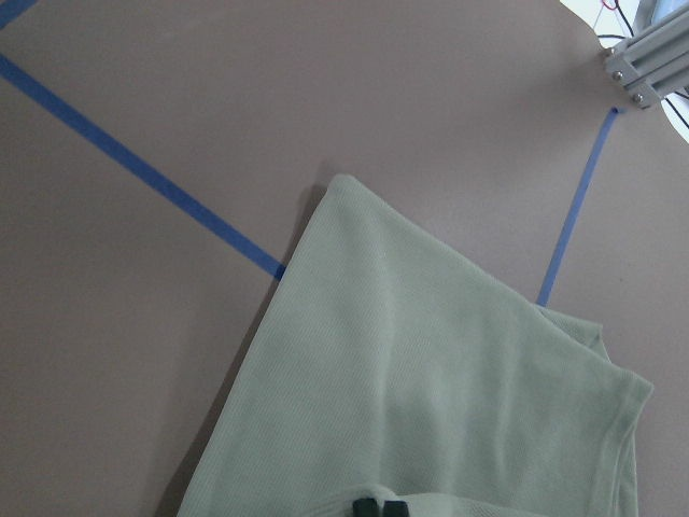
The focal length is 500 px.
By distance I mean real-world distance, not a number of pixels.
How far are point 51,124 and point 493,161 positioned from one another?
318mm

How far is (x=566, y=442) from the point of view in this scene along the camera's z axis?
15.09 inches

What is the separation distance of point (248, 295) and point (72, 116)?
0.141m

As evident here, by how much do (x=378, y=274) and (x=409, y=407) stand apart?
0.299ft

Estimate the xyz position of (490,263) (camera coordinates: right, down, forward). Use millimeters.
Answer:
(113, 1, 391)

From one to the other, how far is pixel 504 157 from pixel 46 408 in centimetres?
36.8

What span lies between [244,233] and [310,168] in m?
0.067

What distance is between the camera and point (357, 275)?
0.336 metres

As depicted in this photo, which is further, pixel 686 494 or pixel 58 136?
pixel 686 494

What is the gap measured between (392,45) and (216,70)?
0.482ft

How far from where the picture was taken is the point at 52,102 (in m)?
0.278

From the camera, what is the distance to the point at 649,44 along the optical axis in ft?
1.525

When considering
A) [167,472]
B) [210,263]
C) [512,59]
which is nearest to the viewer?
[167,472]

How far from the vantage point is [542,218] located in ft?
1.398

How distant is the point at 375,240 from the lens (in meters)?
0.349

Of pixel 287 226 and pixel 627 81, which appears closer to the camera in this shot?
pixel 287 226

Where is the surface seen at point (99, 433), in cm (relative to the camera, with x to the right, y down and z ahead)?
(-12.5, 8.7, 25.4)

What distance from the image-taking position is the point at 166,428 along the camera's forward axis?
0.878 feet

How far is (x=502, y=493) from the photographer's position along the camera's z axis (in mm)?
348

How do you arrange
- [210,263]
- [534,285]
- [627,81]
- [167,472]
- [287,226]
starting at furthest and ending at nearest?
[627,81] → [534,285] → [287,226] → [210,263] → [167,472]

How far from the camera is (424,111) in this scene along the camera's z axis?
0.395 meters

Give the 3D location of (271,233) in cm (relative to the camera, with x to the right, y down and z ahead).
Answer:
(-4.6, -1.8, 31.7)

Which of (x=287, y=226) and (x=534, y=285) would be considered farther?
(x=534, y=285)
